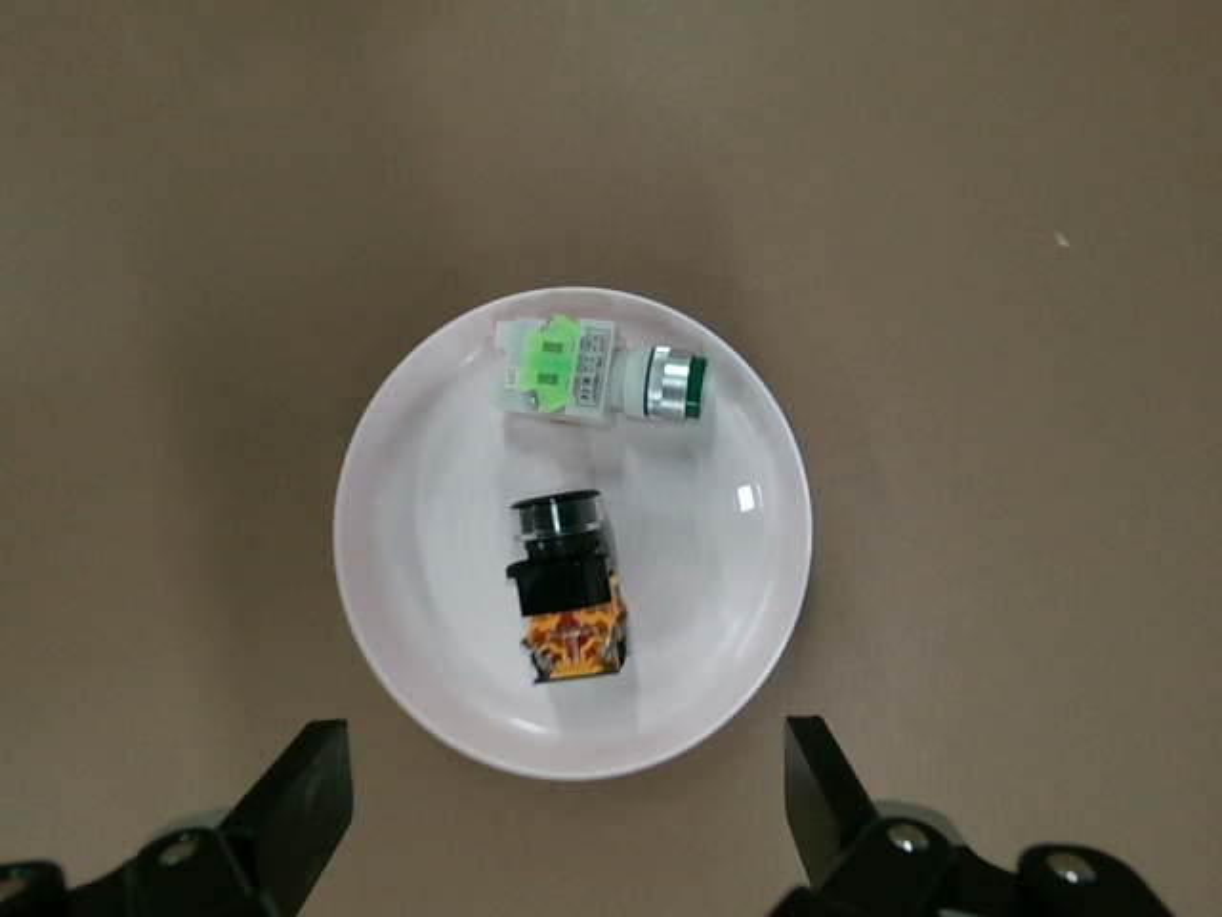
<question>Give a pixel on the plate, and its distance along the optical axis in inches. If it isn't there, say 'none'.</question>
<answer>column 411, row 574, 11.8 inches</answer>
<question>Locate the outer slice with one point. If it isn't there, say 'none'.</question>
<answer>none</answer>
